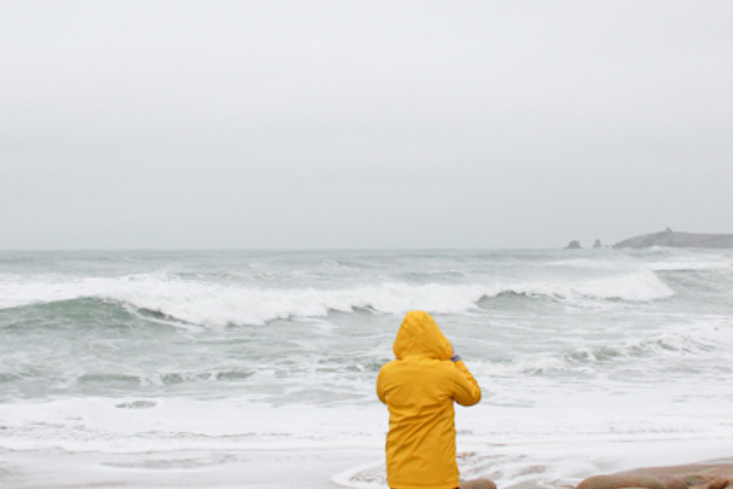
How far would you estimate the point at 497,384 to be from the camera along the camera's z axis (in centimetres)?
1254

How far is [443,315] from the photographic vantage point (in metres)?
24.3

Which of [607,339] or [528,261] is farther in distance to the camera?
[528,261]

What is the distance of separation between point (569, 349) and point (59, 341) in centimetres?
1076

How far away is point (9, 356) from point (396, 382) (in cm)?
1314

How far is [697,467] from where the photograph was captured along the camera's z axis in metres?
7.45

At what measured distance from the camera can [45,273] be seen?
138 feet

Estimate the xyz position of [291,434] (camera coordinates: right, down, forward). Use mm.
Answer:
(-902, 2308, 9670)

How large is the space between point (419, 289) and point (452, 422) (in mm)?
23900

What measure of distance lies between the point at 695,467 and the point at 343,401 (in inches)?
209

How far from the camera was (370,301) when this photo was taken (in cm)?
2602

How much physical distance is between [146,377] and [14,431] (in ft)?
12.1

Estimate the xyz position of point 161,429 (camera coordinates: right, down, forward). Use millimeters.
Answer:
(-2542, 2315, 10010)

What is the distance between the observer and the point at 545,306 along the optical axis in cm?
2640

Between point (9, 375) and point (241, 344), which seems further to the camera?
point (241, 344)

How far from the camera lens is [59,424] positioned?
10.3 m

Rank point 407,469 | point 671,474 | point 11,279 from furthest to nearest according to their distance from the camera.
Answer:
point 11,279 > point 671,474 > point 407,469

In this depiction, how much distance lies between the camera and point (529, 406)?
35.7ft

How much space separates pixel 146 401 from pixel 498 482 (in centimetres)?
603

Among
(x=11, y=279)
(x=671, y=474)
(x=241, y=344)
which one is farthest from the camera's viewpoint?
(x=11, y=279)

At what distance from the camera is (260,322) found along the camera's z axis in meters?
22.0

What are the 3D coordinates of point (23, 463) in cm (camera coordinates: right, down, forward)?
(-358, 230, 843)

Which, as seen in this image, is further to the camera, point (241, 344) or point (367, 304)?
point (367, 304)
